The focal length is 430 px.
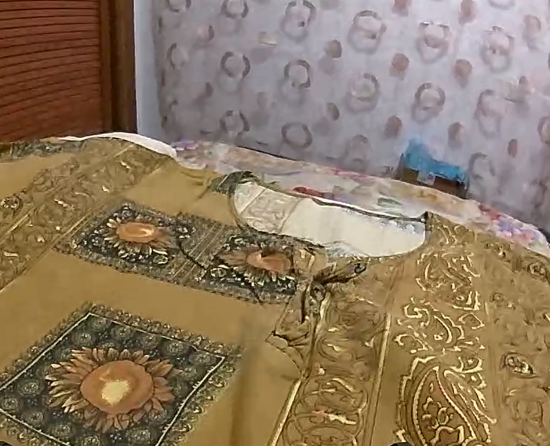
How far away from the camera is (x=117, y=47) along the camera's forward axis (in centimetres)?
128.5

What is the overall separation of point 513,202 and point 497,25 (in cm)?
84.7

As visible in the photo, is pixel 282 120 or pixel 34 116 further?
pixel 282 120

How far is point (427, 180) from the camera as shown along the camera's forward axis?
183.4cm

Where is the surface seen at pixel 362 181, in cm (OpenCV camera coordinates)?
(29.1, -14.5, 141.6)

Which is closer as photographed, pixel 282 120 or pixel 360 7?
pixel 360 7

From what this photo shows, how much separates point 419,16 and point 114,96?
4.578 feet

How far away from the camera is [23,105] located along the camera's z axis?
97.9 cm

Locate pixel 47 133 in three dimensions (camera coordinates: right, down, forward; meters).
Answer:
(-0.621, -0.286, 1.091)

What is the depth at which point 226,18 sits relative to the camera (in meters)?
2.048

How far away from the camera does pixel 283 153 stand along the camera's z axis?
224.0cm

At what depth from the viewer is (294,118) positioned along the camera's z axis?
2158 millimetres

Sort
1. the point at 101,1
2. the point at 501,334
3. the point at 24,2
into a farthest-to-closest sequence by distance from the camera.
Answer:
the point at 101,1
the point at 24,2
the point at 501,334

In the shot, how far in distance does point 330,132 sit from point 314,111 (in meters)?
0.128

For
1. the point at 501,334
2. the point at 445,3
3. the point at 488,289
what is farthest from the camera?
the point at 445,3

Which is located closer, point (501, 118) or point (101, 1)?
point (101, 1)

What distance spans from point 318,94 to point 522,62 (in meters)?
1.027

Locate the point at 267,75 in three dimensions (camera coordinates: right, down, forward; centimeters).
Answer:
(-1.6, -75.8, 211.3)

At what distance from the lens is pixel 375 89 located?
198.6cm

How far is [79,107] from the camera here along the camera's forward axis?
1.203 metres

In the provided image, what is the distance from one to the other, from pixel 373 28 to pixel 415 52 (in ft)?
0.719

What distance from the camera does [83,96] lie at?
1.211 meters

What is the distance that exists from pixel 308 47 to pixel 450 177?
0.894 metres
